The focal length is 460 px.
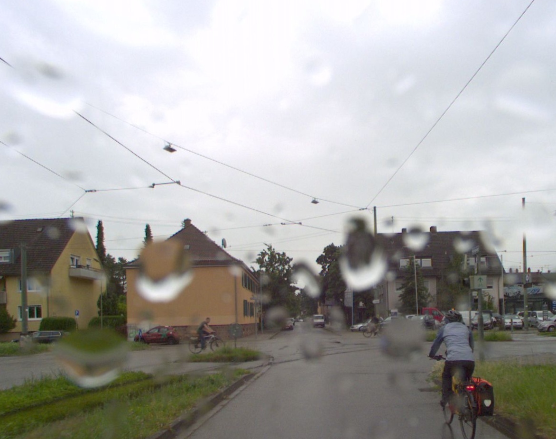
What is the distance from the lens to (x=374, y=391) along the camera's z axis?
924 cm

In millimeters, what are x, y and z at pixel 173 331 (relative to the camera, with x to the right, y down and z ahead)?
(-8366, 8905, 36775)

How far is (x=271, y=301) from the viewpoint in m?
64.6

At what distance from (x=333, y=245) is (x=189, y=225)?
25.2 m

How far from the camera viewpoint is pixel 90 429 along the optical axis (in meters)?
5.08

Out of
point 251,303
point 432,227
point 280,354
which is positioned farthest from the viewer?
point 432,227

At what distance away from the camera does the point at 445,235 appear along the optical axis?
6669cm

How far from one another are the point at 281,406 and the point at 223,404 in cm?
111

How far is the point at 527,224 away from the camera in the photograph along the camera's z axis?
40.5m

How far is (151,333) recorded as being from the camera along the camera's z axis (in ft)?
120

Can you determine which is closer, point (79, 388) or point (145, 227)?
point (79, 388)

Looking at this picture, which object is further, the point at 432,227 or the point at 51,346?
the point at 432,227

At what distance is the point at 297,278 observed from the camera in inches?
2605

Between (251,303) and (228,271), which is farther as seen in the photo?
(251,303)

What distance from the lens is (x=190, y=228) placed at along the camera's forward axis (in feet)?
151

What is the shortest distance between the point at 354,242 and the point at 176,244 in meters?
31.3

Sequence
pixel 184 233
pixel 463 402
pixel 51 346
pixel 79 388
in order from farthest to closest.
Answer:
1. pixel 184 233
2. pixel 51 346
3. pixel 79 388
4. pixel 463 402

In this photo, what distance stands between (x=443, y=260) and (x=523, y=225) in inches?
860

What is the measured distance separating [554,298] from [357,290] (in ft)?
84.6

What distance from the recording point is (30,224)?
53.6 metres

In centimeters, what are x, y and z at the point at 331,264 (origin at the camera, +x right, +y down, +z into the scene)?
(726, 595, 6155)

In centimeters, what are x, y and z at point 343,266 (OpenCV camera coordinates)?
(847, 594, 5864)

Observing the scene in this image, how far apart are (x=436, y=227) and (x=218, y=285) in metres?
38.7
